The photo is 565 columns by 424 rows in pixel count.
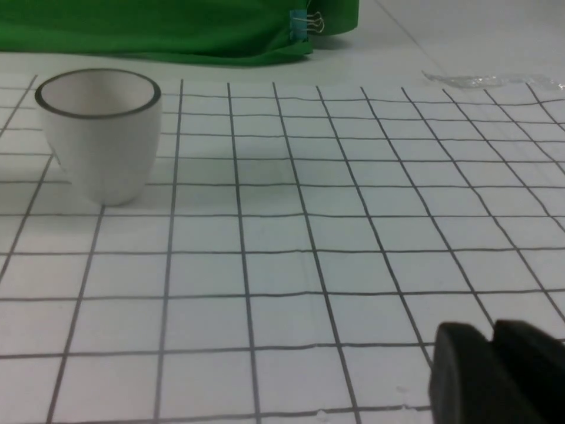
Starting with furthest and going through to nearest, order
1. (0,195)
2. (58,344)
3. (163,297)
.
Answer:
1. (0,195)
2. (163,297)
3. (58,344)

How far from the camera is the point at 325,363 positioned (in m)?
0.280

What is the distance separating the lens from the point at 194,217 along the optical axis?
374 mm

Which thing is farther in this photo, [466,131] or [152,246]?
[466,131]

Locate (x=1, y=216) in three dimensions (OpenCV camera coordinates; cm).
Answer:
(-18.6, 0.3, 35.9)

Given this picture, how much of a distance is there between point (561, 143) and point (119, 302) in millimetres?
429

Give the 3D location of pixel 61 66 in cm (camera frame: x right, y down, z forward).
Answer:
(-22.9, -15.1, 56.2)

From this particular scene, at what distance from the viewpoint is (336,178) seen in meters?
0.430

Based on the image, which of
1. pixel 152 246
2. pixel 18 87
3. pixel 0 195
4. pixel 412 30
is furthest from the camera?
pixel 412 30

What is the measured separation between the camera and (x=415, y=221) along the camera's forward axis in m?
0.389

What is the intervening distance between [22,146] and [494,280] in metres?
0.367

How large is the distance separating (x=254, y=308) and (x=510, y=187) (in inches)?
9.95

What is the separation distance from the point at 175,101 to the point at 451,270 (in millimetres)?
310

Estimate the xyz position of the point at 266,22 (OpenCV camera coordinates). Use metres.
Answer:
(-0.018, -0.209, 0.595)

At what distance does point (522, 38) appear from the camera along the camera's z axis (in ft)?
2.523

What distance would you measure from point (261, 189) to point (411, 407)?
202 millimetres

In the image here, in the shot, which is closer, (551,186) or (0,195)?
(0,195)

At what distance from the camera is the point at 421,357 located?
0.288 m

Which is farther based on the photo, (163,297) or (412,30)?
(412,30)

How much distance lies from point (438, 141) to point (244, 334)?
292 mm

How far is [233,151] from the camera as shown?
1.481ft

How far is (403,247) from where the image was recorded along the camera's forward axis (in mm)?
364

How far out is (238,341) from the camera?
11.35 inches
